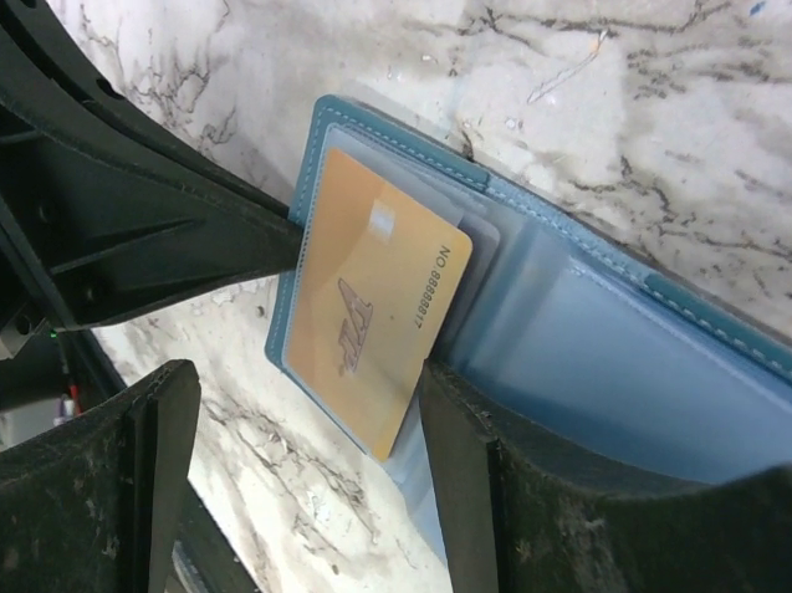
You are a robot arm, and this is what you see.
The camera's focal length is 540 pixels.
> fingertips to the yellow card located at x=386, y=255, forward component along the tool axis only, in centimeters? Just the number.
2.1
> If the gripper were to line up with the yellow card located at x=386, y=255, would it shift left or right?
right
